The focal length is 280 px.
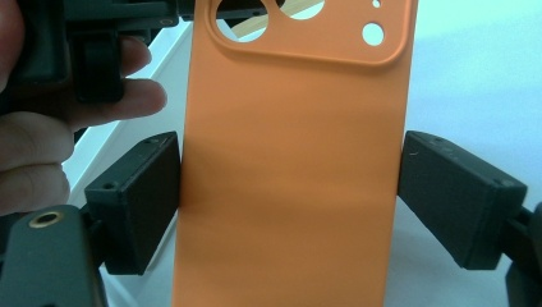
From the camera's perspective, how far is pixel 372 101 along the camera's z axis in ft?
0.313

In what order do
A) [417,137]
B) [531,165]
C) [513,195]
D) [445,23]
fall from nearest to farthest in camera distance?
[513,195] < [417,137] < [531,165] < [445,23]

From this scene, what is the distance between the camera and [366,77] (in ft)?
0.310

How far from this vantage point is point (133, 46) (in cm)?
13.1

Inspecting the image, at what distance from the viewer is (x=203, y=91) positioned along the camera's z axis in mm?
98

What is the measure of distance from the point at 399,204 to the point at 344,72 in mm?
88

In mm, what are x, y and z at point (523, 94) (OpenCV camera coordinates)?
(128, -30, 140)

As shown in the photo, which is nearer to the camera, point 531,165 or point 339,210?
point 339,210

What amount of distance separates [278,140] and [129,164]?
0.157ft

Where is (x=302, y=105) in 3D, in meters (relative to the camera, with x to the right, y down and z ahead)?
(0.011, -0.017, 0.097)

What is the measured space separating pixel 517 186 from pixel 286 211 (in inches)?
2.30

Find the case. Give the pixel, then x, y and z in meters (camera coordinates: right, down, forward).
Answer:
(294, 192), at (0.008, 0.013, 0.090)

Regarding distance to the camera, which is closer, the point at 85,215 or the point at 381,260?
the point at 85,215

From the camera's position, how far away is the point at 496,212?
61mm

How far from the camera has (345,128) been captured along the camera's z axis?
97 millimetres

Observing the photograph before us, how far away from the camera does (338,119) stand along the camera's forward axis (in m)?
0.097

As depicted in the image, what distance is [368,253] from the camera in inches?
3.62
